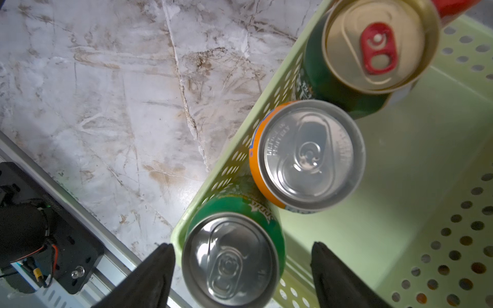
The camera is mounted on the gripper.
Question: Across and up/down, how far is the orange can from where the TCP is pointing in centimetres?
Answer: 3.3 cm to the right / 4.6 cm up

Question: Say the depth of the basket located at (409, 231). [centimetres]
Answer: 18.4 cm

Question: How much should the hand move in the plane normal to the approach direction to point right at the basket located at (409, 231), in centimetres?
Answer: 17.7 cm to the right / 6.4 cm down

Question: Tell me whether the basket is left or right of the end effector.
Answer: right

